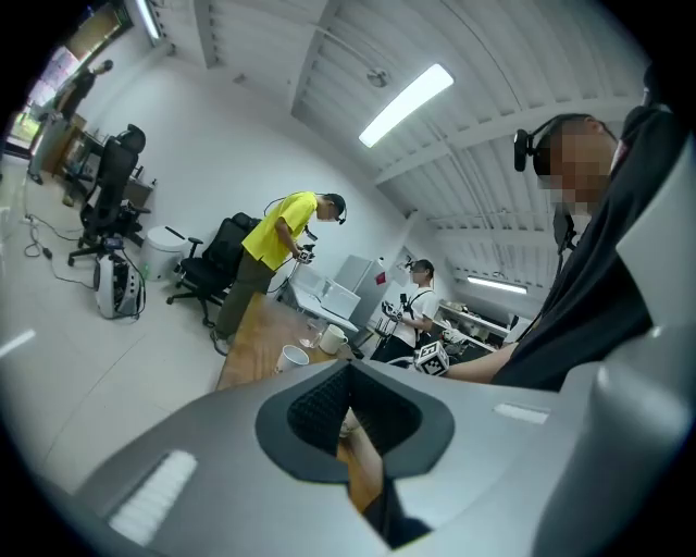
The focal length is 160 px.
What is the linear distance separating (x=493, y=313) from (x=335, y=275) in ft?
13.76

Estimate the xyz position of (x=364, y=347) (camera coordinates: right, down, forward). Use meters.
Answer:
(0.287, 1.143, 2.507)

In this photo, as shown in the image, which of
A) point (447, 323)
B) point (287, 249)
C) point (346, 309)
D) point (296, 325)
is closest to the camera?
point (296, 325)

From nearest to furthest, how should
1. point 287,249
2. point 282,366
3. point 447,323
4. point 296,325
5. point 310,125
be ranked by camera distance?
point 282,366, point 296,325, point 287,249, point 310,125, point 447,323

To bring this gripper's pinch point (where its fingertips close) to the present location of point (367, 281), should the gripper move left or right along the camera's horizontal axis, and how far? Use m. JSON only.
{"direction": "right", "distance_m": 0.241}

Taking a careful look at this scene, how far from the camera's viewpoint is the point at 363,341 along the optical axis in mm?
2426

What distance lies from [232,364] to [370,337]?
2360mm

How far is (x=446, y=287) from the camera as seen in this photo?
3.64 metres

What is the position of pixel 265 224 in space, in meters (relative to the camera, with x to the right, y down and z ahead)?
(-0.587, -0.377, 1.089)

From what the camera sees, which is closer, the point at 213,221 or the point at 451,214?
the point at 213,221

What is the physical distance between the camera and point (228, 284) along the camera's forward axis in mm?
1475

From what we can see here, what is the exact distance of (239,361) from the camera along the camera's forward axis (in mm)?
342

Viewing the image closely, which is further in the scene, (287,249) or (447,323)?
(447,323)

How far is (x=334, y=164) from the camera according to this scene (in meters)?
2.16

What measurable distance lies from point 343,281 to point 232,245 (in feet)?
4.82

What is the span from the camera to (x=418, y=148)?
162.2 centimetres

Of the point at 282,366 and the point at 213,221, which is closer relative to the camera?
the point at 282,366

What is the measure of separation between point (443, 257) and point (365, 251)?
1969 mm

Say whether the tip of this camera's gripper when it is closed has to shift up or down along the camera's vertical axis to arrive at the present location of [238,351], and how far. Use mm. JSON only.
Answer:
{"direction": "down", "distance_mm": 149}

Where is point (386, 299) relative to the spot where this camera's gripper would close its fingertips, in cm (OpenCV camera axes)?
(68.2, 34.9, 268.5)

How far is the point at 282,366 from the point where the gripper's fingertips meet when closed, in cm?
33.5

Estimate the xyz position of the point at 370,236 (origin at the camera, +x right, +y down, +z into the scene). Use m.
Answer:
(0.379, -0.654, 2.613)

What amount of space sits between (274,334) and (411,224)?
2.83m

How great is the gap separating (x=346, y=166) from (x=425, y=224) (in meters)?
1.78

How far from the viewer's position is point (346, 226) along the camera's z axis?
2.41 meters

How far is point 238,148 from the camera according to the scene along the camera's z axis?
5.174ft

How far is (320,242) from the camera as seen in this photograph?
2275 mm
